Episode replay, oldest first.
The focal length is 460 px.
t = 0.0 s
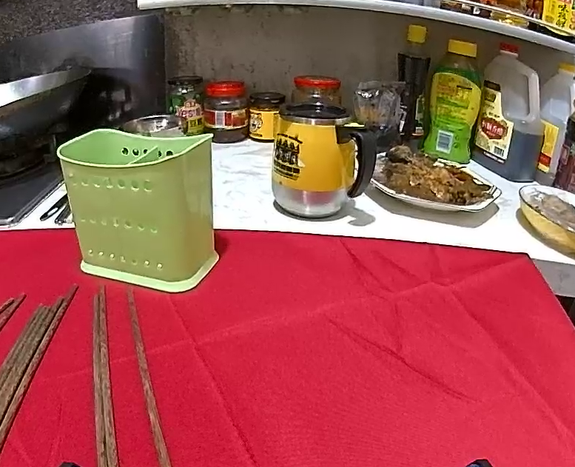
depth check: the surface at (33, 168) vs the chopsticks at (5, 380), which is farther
the surface at (33, 168)
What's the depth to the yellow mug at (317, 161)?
53.1 centimeters
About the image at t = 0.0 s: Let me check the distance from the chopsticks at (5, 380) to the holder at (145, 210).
18.9 centimeters
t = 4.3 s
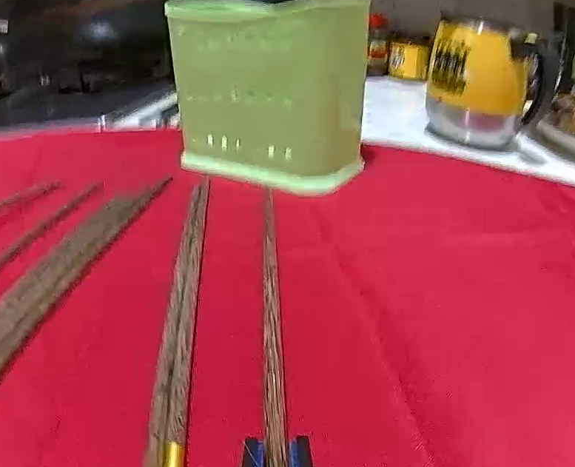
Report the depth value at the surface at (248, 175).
33.8 centimeters
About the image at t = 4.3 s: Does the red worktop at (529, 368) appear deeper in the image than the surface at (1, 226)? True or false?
false
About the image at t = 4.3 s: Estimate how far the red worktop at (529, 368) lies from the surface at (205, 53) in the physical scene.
28.4 centimeters
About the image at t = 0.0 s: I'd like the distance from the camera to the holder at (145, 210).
38.9 centimeters
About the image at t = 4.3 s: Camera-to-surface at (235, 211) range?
29.7 centimeters
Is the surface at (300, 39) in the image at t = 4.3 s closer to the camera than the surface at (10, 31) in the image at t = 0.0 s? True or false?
true
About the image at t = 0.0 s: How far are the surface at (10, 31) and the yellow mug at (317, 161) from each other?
78.8 centimeters
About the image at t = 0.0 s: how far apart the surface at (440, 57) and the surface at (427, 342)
63.0 centimeters
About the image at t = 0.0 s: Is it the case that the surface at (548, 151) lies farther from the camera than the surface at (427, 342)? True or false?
true
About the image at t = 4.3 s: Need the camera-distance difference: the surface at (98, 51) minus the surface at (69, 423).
45.1 centimeters
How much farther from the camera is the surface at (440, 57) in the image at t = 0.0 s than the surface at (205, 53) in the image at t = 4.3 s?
48.3 centimeters
